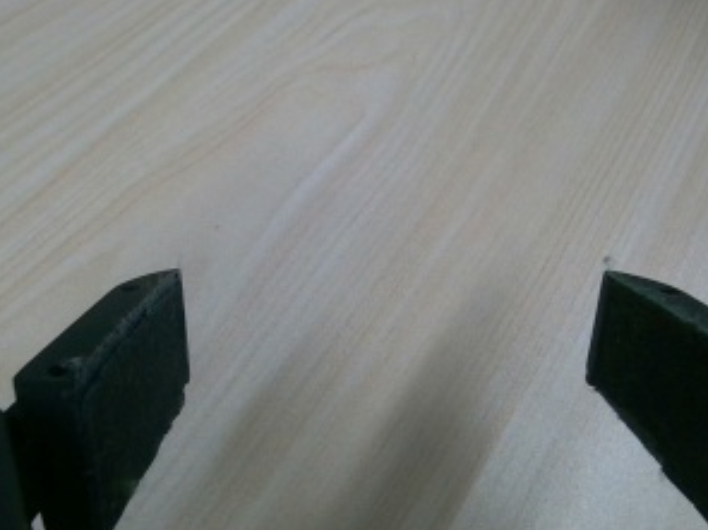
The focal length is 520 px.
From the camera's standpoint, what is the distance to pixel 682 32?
0.641ft

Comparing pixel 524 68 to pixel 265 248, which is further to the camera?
pixel 524 68

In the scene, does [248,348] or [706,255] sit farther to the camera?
[706,255]

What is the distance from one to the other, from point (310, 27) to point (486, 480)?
0.156 metres

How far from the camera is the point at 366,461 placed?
122 millimetres

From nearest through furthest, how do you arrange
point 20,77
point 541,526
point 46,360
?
1. point 46,360
2. point 541,526
3. point 20,77

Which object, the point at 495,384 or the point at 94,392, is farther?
the point at 495,384

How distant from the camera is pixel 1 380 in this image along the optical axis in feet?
0.410

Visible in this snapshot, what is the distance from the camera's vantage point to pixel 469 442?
12.6 cm

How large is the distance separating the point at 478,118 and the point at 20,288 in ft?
0.473

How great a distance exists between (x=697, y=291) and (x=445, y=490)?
92 mm

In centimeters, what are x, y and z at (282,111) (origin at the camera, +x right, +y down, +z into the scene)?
(-2.3, -4.9, 16.7)

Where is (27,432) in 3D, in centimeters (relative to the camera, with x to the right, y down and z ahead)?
(-4.0, 2.1, 6.3)

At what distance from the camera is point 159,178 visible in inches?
6.02

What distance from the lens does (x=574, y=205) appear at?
158mm

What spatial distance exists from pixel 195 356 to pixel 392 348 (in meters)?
0.050

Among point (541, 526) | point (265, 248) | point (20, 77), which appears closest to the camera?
point (541, 526)

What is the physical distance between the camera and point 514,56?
18.4 cm

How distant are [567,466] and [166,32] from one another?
182 millimetres

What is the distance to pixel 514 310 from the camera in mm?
142

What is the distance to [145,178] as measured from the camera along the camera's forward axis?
153 millimetres

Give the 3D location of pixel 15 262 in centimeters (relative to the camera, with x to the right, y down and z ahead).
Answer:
(-9.2, -0.1, 13.8)

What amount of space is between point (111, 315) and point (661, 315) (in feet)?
0.271
